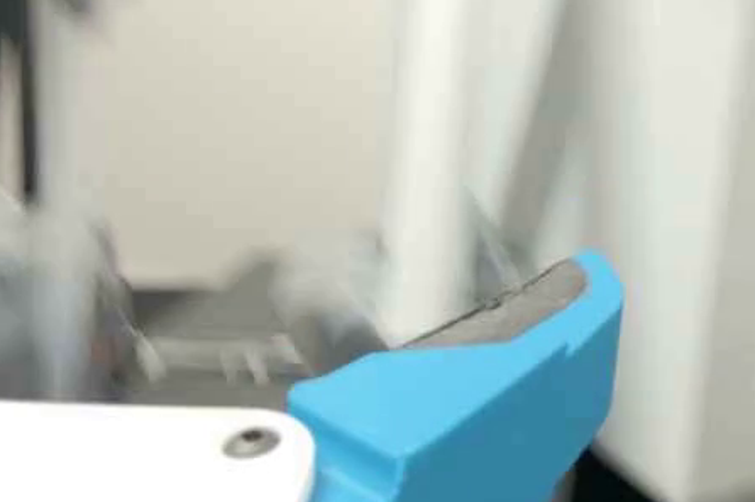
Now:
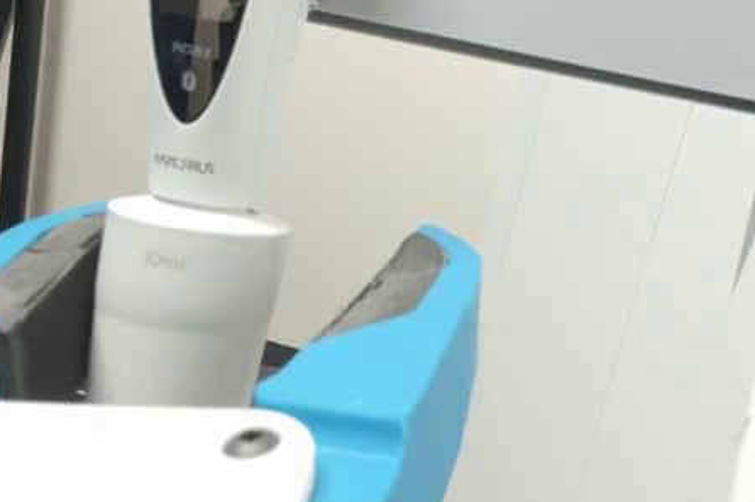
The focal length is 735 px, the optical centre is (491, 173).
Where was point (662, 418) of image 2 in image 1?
[493, 72]
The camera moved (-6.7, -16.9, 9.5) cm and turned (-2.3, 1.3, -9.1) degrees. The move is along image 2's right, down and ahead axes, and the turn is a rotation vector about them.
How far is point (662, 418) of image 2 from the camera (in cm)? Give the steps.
Same point in image 1: (493, 72)
Lens distortion: small
Without the rotation = (493, 72) rotated by (2.3, -1.3, 9.1) degrees = (495, 42)
Shift in y = 42 - 418 = -376 px
Pixels from centre = 42 - 173 = -131 px
Depth = (focal length · move down - pixels from centre · move ahead) / shift = (735 · (-16.9) - (-131) · 9.5) / (-376) = (-12421.5 - (-1244.5)) / (-376) = -11177 / (-376) = 29.7 cm
